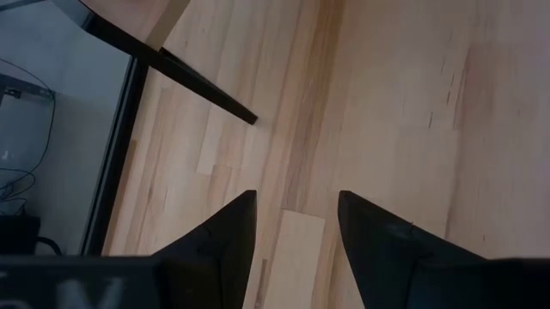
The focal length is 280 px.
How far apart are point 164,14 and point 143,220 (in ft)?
0.86

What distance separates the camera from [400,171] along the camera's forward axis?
23.2cm

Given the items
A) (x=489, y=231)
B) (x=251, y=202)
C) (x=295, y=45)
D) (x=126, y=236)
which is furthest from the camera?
(x=126, y=236)

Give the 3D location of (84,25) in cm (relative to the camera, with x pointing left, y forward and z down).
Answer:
(10.2, 14.6, -7.0)

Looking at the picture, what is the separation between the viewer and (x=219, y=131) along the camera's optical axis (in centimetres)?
32.2

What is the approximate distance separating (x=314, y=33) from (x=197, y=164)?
0.639ft

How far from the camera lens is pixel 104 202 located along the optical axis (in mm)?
378

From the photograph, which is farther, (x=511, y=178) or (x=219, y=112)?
(x=219, y=112)

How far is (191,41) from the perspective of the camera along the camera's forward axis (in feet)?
1.22

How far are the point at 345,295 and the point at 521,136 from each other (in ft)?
0.60

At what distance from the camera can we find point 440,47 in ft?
0.78

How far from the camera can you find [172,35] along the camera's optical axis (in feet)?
1.28

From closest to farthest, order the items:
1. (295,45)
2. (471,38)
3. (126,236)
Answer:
(471,38) < (295,45) < (126,236)

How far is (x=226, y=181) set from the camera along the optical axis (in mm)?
304

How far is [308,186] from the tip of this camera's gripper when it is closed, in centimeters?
15.6

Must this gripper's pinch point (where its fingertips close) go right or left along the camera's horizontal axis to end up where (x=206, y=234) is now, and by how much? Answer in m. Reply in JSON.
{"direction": "left", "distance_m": 0.027}

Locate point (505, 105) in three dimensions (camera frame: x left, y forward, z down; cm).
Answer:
(-17.4, 21.0, -4.0)

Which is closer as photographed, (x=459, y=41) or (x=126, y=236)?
(x=459, y=41)

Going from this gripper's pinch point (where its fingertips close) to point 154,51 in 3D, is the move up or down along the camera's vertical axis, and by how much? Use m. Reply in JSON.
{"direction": "up", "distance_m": 0.087}

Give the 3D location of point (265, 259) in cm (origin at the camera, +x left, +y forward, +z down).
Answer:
(1.1, 26.8, 9.9)

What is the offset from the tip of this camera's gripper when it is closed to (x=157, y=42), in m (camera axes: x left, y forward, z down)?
(0.087, 0.070, -0.093)

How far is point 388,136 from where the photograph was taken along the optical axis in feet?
0.79

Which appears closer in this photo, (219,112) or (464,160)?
(464,160)

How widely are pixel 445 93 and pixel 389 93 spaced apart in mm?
44

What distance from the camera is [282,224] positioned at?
0.878ft

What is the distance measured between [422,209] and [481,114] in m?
0.09
